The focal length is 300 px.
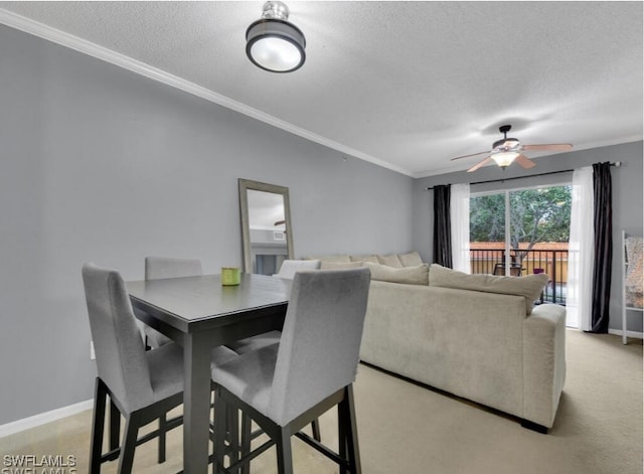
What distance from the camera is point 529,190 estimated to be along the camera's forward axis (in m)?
4.71

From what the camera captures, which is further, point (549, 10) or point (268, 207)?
point (268, 207)

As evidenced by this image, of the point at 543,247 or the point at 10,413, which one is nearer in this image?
the point at 10,413

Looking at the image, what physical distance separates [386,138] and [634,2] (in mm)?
2410

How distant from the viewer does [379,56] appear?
219 cm

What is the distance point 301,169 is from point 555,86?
2559 mm

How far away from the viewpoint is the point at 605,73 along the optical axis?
7.79 ft

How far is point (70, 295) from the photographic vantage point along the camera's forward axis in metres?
1.97

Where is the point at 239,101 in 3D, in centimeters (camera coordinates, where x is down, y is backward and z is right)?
(-133, -290, -80)

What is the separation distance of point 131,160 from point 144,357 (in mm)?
1796

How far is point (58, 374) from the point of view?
1.93 meters

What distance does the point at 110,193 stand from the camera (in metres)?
2.16

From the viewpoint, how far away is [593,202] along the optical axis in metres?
3.99

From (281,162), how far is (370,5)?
1907mm

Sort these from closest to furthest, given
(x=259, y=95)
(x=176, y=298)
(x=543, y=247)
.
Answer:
(x=176, y=298), (x=259, y=95), (x=543, y=247)

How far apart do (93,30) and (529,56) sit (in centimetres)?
303

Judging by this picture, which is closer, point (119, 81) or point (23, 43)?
point (23, 43)

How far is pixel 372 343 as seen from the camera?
2639 millimetres

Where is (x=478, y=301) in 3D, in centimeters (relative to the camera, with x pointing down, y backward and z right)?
(43, -200, 105)

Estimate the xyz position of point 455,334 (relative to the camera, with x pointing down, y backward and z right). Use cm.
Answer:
(69, -210, 95)

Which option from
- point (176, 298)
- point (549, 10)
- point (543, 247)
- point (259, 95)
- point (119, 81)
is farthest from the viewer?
point (543, 247)

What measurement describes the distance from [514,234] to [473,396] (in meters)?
3.74

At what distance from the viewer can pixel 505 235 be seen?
4938 mm
